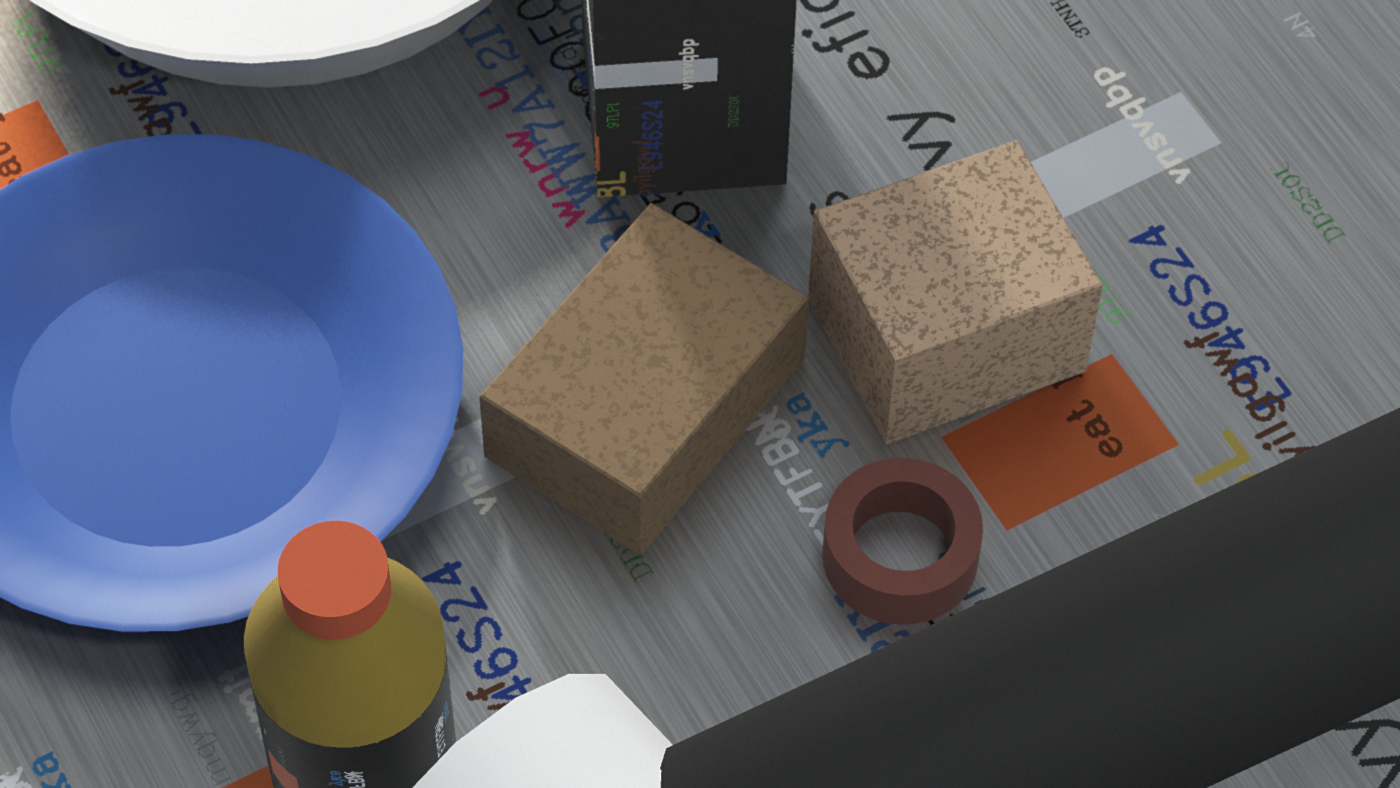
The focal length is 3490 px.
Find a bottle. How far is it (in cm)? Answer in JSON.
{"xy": [348, 665], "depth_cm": 95.5}
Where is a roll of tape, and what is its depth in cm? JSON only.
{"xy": [912, 496], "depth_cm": 109.8}
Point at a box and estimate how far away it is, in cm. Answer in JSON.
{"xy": [952, 291], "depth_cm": 108.9}
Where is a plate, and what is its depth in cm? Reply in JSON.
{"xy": [206, 374], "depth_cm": 112.7}
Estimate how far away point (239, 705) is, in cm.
106.8
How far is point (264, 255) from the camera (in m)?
1.147
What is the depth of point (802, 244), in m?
1.161
